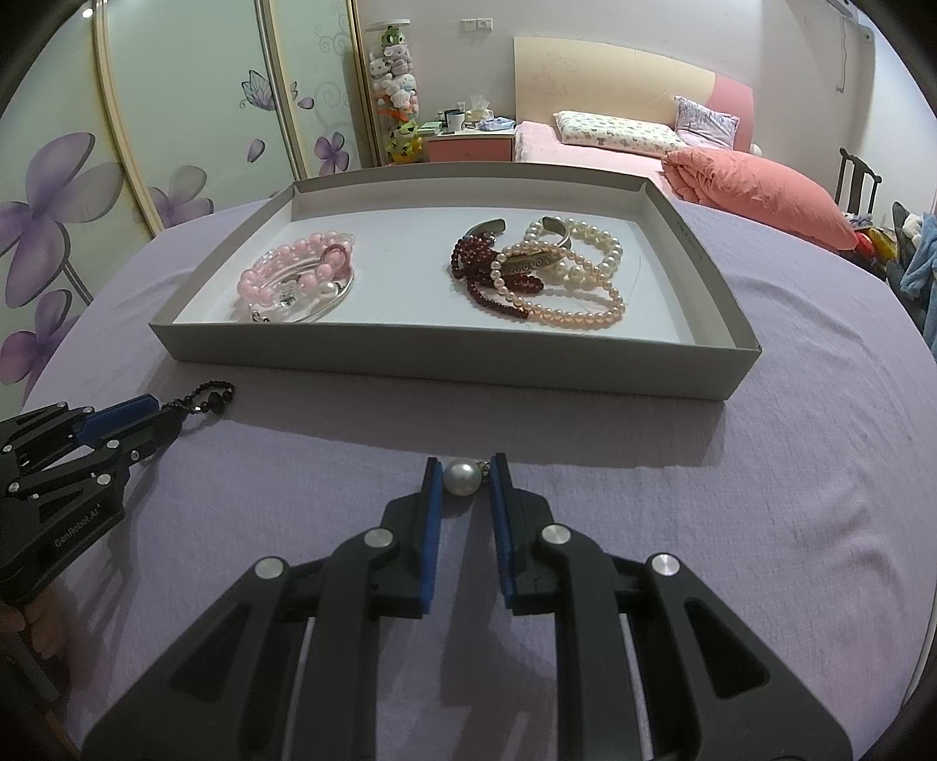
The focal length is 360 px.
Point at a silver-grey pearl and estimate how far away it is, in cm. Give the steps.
Position in the image: (463, 474)
Opposite edges: (462, 458), (462, 496)
Span in pixels = 496 - 458 = 38 px
Real span ≈ 1.3 cm
Depth = focal length × real span / span in pixels = 360 × 1.3 / 38 = 12.3 cm
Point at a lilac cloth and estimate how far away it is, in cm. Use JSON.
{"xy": [746, 484], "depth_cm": 11.2}
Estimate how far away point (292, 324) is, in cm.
13.5
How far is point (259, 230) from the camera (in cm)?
24.9
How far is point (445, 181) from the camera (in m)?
0.267
